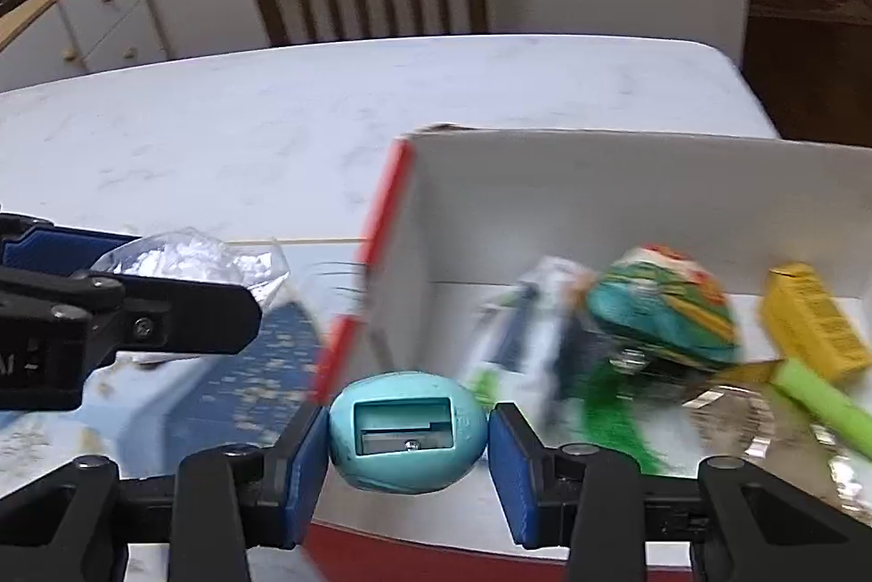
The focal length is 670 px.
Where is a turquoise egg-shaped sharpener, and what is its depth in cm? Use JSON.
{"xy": [402, 430], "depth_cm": 14.2}
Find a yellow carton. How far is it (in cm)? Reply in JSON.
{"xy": [807, 326], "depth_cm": 30.4}
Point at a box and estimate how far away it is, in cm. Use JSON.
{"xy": [470, 209], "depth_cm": 37.0}
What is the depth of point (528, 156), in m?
0.337
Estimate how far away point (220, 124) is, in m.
0.602
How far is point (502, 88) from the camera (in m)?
0.568
